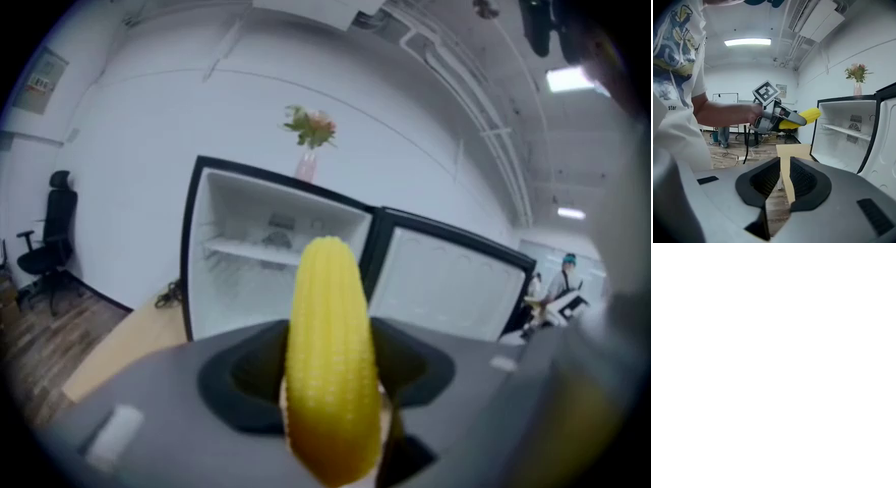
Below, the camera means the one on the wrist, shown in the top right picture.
The distance from the camera to point (775,58) is 6.5 ft.
The camera depth at the fridge at pixel (847,138) is 1.2 ft.
In this photo, of point (782,85) and the corn at pixel (804,117), the one closer to the camera is the corn at pixel (804,117).
The z-distance from the camera to point (750,140) is 8.1 ft.
Relative to the camera, point (730,152) sits at a depth of 5.6 ft.
From the viewpoint of this photo, point (739,72) is 8.4 ft away.
